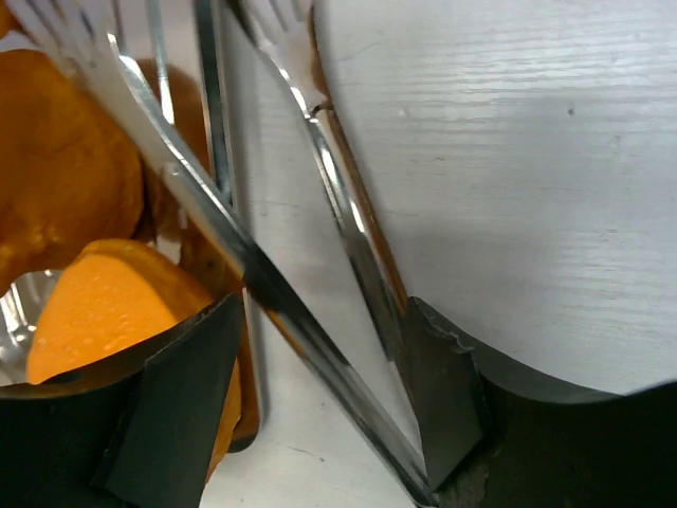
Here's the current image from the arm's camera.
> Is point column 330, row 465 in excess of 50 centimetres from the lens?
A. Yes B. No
B. No
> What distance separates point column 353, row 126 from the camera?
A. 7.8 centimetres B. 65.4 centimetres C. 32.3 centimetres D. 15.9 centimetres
D. 15.9 centimetres
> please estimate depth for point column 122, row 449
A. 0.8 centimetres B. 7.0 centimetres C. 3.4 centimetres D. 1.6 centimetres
B. 7.0 centimetres
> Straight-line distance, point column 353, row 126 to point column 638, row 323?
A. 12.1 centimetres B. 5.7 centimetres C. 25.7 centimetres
A. 12.1 centimetres
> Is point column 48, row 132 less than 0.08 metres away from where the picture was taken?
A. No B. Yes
A. No
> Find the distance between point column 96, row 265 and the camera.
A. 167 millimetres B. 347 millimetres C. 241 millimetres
A. 167 millimetres
